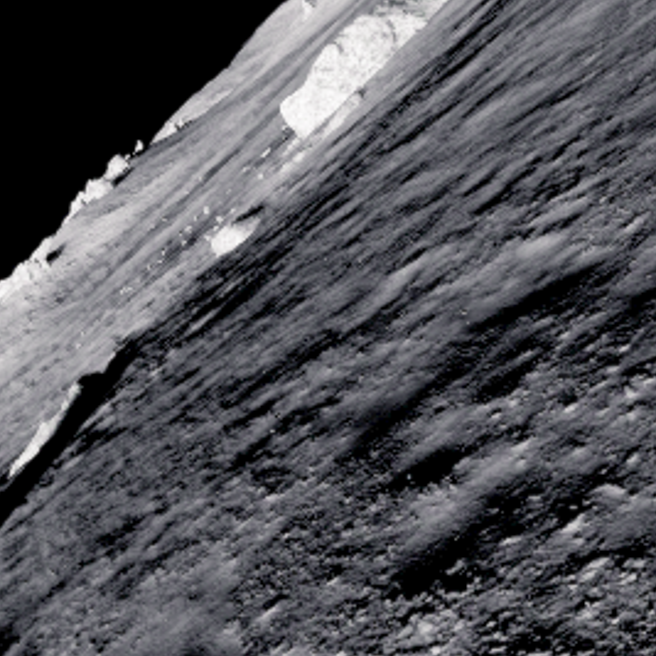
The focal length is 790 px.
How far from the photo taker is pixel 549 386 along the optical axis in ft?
18.2

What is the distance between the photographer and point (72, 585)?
9.19m

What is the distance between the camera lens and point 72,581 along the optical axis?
9358 mm

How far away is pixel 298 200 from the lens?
74.2ft

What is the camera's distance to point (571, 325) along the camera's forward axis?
19.9 feet

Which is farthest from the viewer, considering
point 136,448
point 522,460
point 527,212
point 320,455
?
point 136,448

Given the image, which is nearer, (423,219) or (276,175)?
(423,219)

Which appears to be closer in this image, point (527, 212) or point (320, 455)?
point (320, 455)

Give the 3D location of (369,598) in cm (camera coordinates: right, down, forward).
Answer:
(21, 161, 495)

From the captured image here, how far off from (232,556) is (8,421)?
3710 cm

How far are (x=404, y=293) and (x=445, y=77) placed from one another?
1192 centimetres

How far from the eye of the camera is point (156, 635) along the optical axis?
258 inches

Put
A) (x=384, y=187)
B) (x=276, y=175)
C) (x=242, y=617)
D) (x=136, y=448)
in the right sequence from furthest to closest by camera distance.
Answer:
(x=276, y=175) > (x=384, y=187) > (x=136, y=448) > (x=242, y=617)

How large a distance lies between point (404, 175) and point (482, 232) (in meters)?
5.76

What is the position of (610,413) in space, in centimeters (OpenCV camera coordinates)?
(157, 47, 485)

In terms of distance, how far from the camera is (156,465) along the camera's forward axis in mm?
10954

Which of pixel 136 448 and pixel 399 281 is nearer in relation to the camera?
pixel 399 281

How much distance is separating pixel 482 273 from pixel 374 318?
5.46 feet

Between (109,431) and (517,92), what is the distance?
10.0 meters

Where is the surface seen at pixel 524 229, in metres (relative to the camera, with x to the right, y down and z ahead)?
(1.91, -1.03, 8.26)

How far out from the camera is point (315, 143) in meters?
29.7

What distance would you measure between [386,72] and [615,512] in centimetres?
2793

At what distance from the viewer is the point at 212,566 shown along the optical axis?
271 inches
